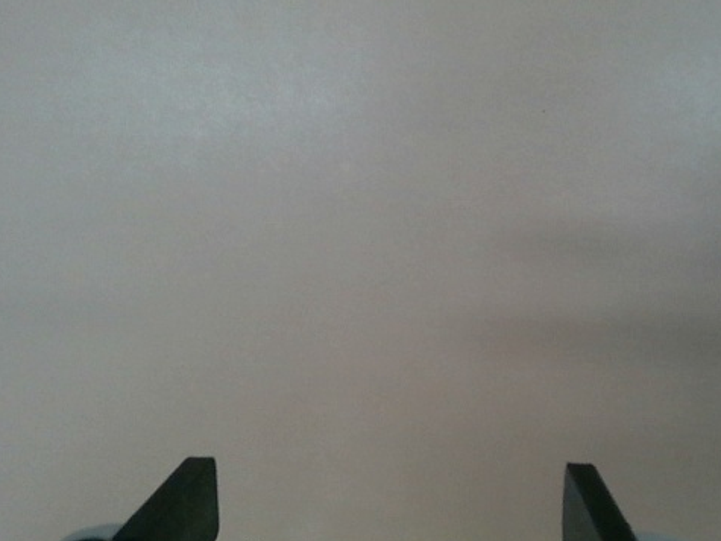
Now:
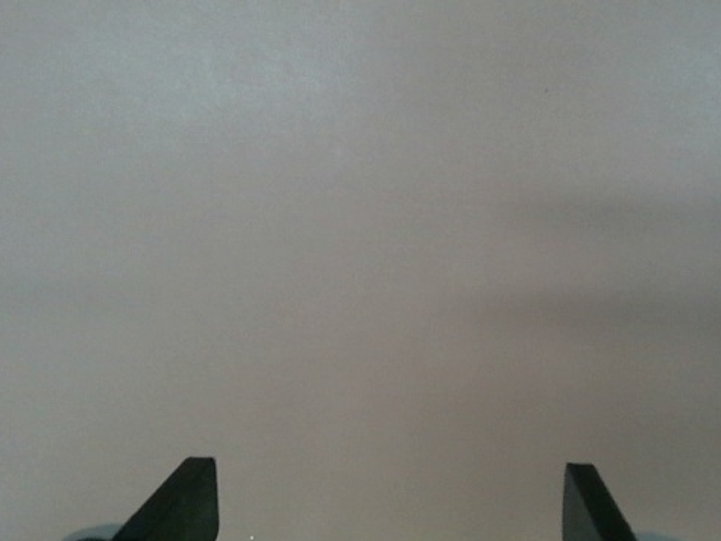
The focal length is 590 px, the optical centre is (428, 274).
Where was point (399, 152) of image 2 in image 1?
[404, 168]
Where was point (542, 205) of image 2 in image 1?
[540, 220]
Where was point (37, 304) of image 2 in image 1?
[49, 312]
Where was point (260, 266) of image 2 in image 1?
[268, 276]
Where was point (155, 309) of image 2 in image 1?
[165, 317]
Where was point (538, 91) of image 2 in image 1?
[536, 112]
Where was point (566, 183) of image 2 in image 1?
[563, 198]
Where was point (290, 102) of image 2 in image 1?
[300, 119]
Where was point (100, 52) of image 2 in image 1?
[120, 70]
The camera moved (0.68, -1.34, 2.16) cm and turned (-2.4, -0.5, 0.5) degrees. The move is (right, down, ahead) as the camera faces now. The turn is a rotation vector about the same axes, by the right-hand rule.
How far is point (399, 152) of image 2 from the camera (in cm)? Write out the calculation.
Same point in image 1: (404, 168)
Lens distortion: small
With the camera's turn undone = (404, 168) rotated by (2.4, 0.5, -0.5) degrees = (408, 143)
Disparity in x = 408 − 399 = 9 px, too small to triangulate
Depth ≈ 55.2 cm
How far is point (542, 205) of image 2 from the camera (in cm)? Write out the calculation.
Same point in image 1: (540, 220)
Lens distortion: small
With the camera's turn undone = (540, 220) rotated by (2.4, 0.5, -0.5) degrees = (545, 194)
Disparity in y = 194 − 205 = -11 px
Pixels from centre = 194 − 274 = -80 px
Depth = (focal length × move down − pixels from centre × move ahead) / disparity = (590 × (-1.34) − (-80) × 2.16) / (-11) = (-790.6 − (-172.8)) / (-11) = -617.8 / (-11) = 56.2 cm
